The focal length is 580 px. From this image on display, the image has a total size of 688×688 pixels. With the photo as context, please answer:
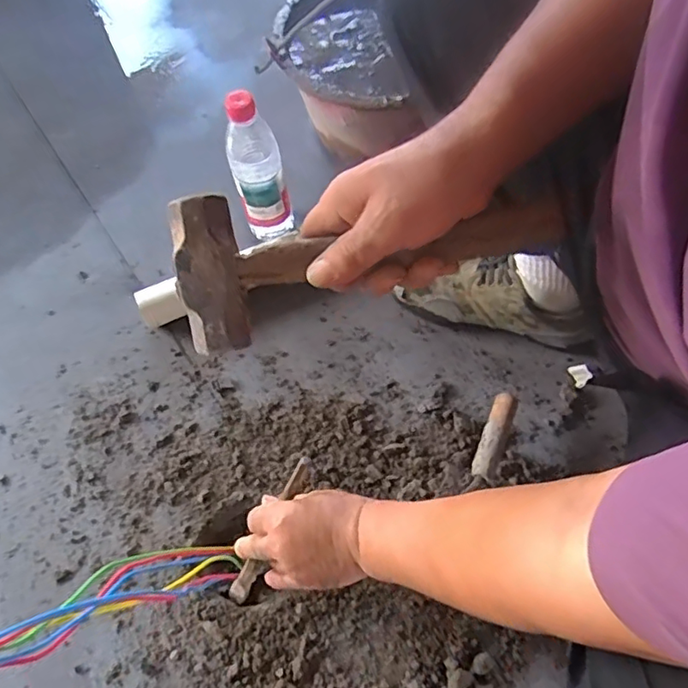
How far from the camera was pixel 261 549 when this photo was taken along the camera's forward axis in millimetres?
531

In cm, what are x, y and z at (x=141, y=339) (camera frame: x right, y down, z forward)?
(-26.8, -0.6, 76.3)

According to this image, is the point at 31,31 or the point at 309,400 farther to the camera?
the point at 31,31

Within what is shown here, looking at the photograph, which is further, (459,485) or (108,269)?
(108,269)

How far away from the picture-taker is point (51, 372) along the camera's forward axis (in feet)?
2.440

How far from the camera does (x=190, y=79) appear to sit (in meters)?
0.994

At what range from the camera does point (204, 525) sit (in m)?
0.649

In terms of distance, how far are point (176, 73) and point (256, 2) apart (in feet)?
0.789

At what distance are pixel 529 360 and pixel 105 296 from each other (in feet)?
1.889

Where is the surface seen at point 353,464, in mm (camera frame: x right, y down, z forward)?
(11, 139, 668)

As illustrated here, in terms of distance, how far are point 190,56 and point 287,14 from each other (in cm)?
28.1

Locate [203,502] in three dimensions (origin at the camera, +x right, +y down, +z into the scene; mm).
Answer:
(-162, 182, 662)

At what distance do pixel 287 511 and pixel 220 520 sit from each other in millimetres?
189

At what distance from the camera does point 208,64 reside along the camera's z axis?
100.9cm

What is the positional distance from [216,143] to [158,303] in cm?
32.2

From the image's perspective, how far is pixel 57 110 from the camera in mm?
965

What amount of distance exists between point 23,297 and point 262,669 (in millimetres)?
581

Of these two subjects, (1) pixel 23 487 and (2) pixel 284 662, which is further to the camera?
(1) pixel 23 487

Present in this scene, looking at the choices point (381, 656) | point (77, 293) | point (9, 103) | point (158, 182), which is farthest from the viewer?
point (9, 103)

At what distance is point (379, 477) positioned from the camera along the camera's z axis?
0.659 meters

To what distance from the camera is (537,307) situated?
66.6 cm

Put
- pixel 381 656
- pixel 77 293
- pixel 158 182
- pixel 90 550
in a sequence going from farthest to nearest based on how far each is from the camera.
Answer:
pixel 158 182 → pixel 77 293 → pixel 90 550 → pixel 381 656

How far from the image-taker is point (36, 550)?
64.8cm
